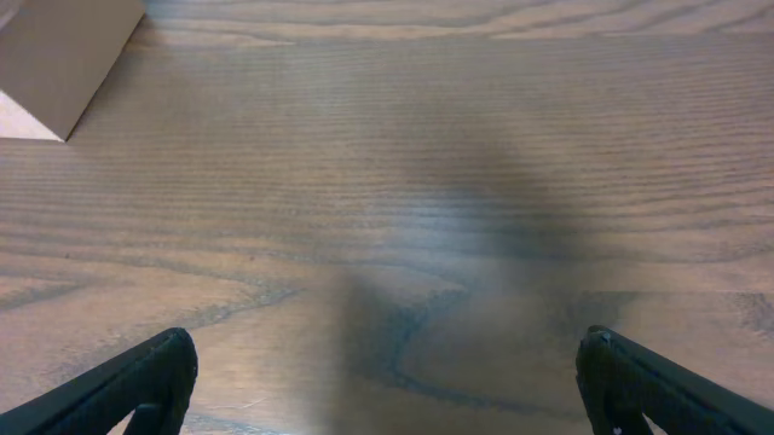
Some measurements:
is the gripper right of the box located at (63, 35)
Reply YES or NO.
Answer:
YES
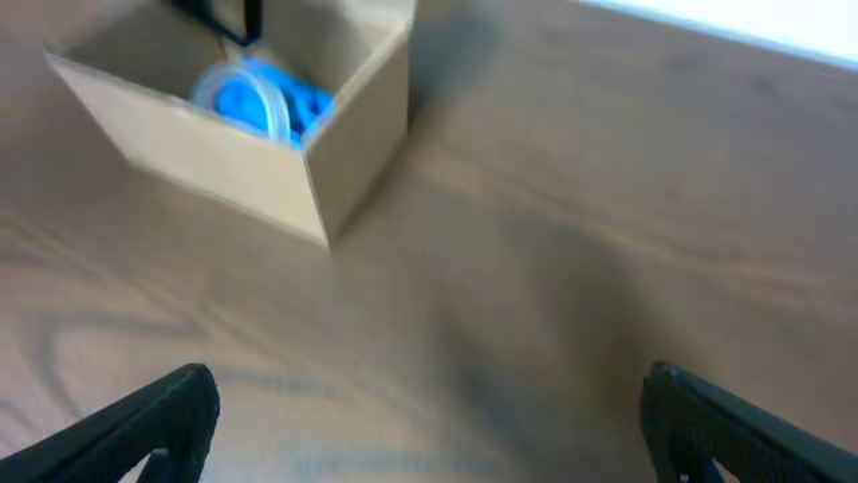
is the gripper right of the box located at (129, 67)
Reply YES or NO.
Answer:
YES
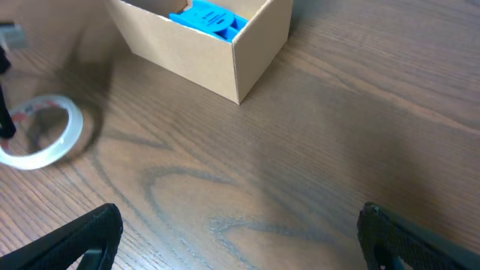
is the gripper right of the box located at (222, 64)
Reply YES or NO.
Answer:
YES
